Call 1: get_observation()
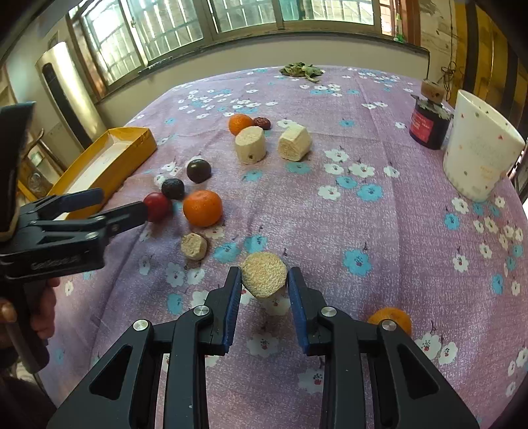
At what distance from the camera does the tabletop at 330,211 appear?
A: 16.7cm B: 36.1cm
A
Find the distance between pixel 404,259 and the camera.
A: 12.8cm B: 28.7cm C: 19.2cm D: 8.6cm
A
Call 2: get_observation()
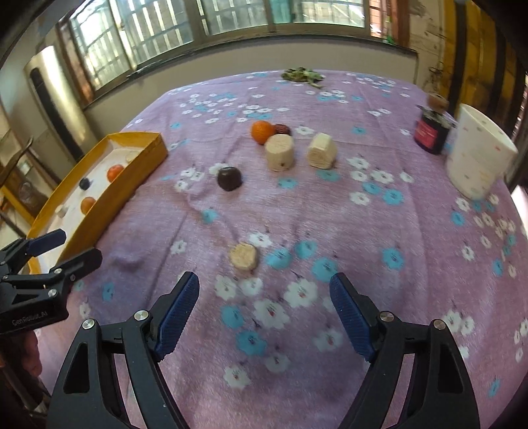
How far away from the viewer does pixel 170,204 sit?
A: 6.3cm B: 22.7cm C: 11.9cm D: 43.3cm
B
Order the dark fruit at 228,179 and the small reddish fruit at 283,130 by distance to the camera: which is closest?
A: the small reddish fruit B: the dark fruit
B
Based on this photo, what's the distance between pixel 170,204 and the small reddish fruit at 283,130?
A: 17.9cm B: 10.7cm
A
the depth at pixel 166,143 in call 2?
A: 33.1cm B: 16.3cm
A
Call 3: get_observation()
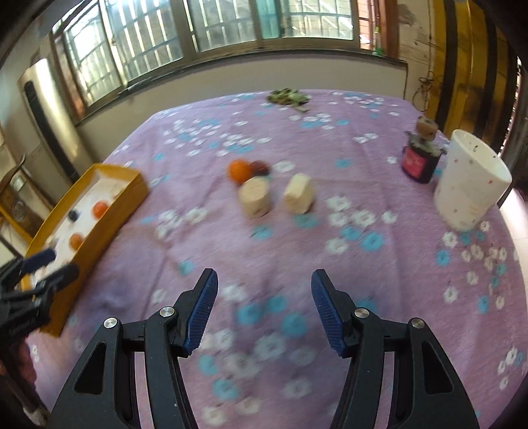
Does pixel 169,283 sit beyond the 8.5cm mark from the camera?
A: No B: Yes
B
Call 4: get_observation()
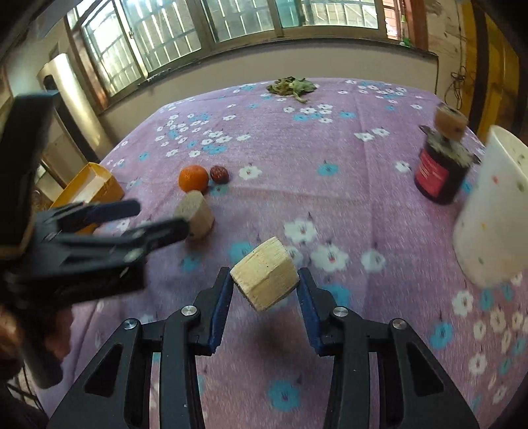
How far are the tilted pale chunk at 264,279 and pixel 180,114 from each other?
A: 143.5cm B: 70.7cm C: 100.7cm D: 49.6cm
D
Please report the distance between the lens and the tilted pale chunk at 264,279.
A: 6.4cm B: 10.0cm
B
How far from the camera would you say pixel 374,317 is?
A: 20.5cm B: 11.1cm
B
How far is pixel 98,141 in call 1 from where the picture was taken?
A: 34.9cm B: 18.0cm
A
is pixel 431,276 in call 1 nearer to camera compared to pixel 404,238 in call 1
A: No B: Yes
B
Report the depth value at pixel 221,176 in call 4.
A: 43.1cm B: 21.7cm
B
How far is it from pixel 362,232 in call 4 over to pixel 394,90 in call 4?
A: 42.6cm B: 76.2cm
A
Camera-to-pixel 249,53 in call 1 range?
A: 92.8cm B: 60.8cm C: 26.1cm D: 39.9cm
A
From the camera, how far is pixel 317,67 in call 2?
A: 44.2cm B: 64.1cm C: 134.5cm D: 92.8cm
D
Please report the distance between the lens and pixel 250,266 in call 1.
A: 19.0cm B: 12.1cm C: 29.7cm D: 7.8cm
B
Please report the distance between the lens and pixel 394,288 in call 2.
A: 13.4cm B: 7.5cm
A
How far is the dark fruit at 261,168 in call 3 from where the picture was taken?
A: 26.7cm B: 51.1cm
A
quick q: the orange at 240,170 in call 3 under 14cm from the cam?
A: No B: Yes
A
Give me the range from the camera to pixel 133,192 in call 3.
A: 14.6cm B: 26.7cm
B
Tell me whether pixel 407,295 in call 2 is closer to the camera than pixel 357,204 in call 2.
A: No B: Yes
B
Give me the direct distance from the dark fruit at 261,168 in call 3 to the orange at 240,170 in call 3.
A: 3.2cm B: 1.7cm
A
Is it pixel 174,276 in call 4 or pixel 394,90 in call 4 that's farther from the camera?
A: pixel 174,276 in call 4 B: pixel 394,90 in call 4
B
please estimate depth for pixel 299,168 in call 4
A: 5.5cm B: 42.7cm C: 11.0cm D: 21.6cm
D
